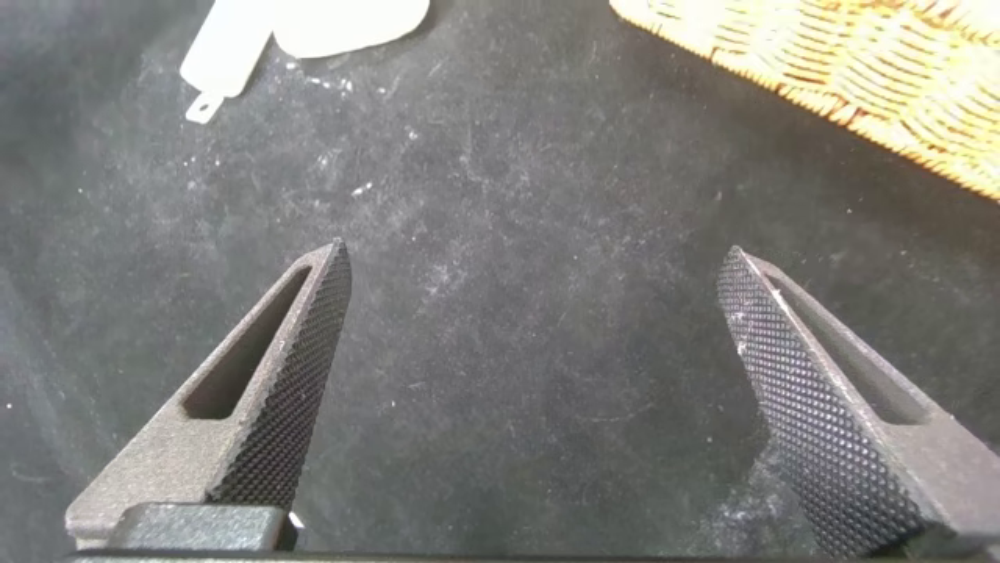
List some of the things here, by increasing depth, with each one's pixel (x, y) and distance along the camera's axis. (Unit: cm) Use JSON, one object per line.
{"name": "yellow wicker basket", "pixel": [919, 80], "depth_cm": 16.7}
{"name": "white plastic spatula", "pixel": [228, 46], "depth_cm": 29.1}

